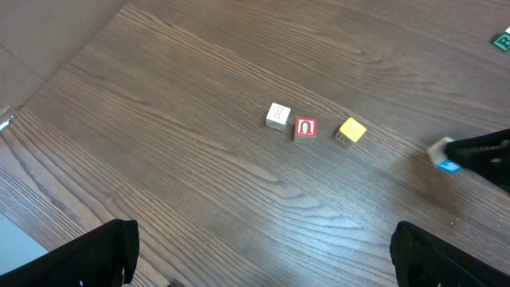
Estimate the cream-white cube at (276, 118)'s real width, not how big it looks in the image.
0.031 meters
Looking at the red-marked cube at (305, 131), how wide is it?
0.032 meters
Report the depth value at the red-marked cube at (305, 131).
0.384 meters
Please report the distance between the lens and the cream-white cube at (276, 118).
0.393 meters
